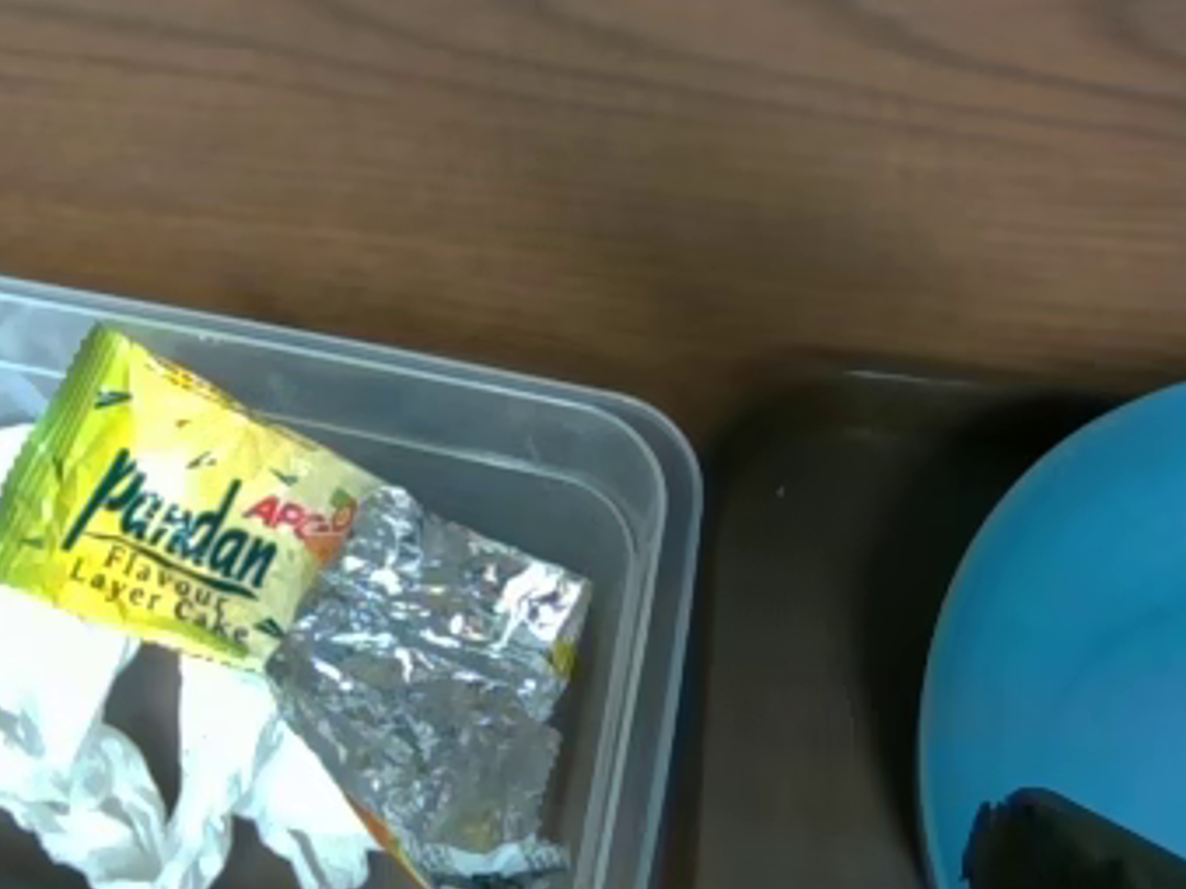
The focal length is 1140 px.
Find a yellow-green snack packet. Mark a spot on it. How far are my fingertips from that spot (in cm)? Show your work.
Where the fingertips would meet: at (421, 858), depth ≈ 9.5 cm
Yellow-green snack packet: at (169, 523), depth ≈ 24.1 cm
Forward = object depth - fingertip depth = 24.1 - 9.5 = 14.6 cm
Right of the fingertips ≈ -5.5 cm
Down from the fingertips ≈ -2.0 cm
Total distance = √(forward² + right² + down²) = √(14.6² + (-5.5)² + (-2.0)²) = 15.7 cm
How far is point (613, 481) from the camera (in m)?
0.23
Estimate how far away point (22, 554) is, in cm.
22.7
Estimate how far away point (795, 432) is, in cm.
31.8
